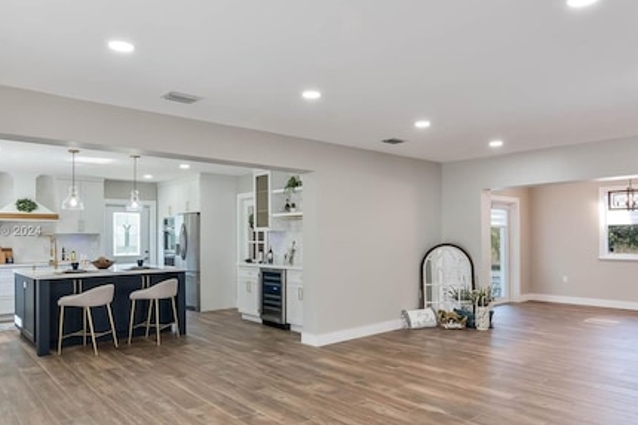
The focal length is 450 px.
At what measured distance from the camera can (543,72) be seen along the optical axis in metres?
3.46

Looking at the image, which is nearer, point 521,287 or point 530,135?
point 530,135

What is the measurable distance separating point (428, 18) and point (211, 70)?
162 cm

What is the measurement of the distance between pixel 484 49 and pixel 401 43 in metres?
0.58

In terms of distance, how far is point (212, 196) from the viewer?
8.89m

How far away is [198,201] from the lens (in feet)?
28.8

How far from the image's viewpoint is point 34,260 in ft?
28.7

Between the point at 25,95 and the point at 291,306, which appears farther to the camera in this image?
the point at 291,306

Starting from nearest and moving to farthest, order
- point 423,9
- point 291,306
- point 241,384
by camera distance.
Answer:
point 423,9
point 241,384
point 291,306

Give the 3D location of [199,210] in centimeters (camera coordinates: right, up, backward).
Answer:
(-227, 3, -871)

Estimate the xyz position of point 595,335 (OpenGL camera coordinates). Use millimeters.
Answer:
(3903, -1729, -6272)

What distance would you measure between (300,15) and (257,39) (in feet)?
1.36

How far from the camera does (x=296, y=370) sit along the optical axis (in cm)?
478

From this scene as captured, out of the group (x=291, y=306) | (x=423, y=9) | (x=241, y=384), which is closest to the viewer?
(x=423, y=9)

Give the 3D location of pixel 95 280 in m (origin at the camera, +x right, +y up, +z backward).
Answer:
(-3.11, -0.95, -6.36)

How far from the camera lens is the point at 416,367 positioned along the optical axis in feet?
15.8

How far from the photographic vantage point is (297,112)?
180 inches

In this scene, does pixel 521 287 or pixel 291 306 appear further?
pixel 521 287

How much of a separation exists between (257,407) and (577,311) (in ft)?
22.8

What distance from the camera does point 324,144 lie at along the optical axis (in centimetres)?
607

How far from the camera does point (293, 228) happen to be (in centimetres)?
740

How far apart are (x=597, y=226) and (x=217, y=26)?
28.6 feet

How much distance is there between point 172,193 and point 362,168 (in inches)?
194
